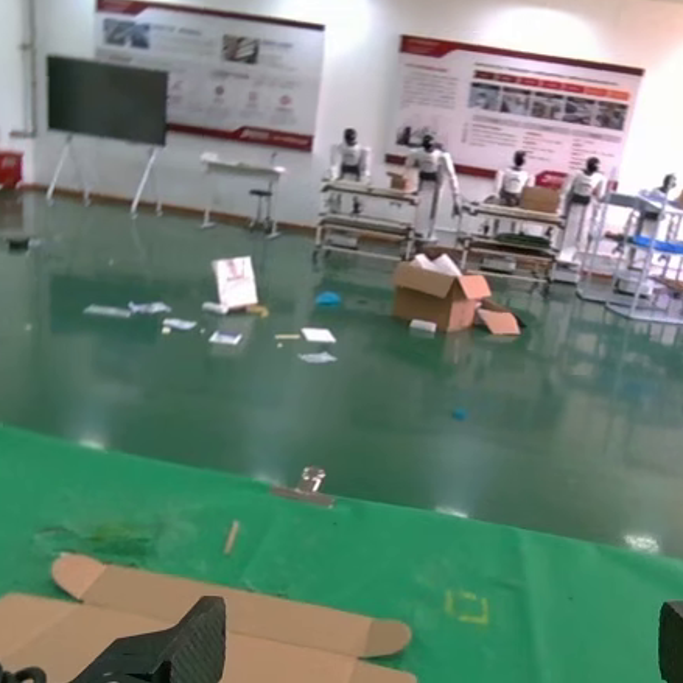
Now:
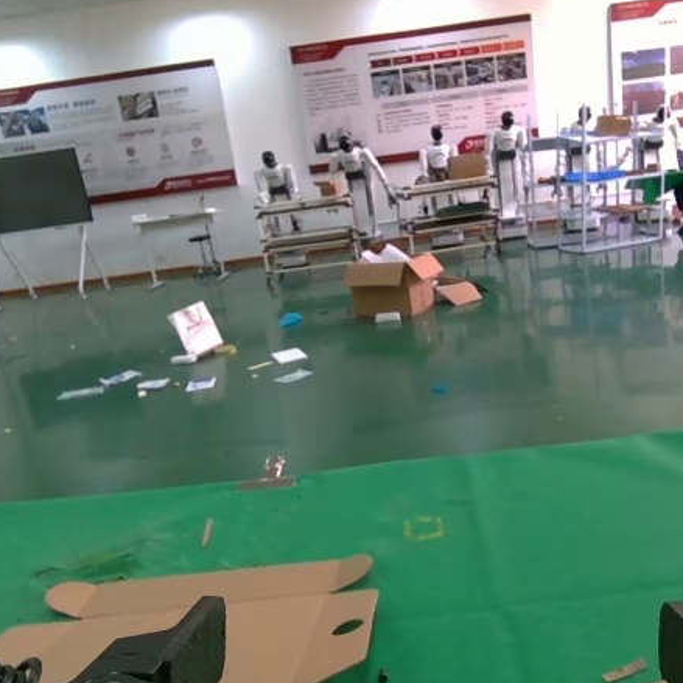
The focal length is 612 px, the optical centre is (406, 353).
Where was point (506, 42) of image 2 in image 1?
[612, 90]
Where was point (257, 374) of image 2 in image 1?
[282, 344]
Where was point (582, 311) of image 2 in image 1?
[610, 374]
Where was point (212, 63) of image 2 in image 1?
[323, 28]
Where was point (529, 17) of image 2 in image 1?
[642, 73]
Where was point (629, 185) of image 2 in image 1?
out of view
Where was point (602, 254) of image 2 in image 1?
[646, 324]
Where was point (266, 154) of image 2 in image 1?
[349, 131]
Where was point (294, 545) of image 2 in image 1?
[324, 583]
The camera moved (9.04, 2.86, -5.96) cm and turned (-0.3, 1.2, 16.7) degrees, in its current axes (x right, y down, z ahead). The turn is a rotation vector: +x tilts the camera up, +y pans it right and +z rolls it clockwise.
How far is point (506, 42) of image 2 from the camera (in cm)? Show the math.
Match in image 1: (612, 90)
Lens distortion: small
With the camera's turn undone = (612, 90) rotated by (0.3, -1.2, -16.7) degrees = (514, 42)
Disparity in x = 514 - 506 = 8 px, too small to triangulate
Depth ≈ 687.6 cm
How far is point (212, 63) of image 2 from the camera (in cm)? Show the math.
Match in image 1: (323, 28)
Lens distortion: small
With the camera's turn undone = (323, 28) rotated by (0.3, -1.2, -16.7) degrees = (219, 62)
Disparity in x = 219 - 212 = 7 px, too small to triangulate
Depth ≈ 678.4 cm
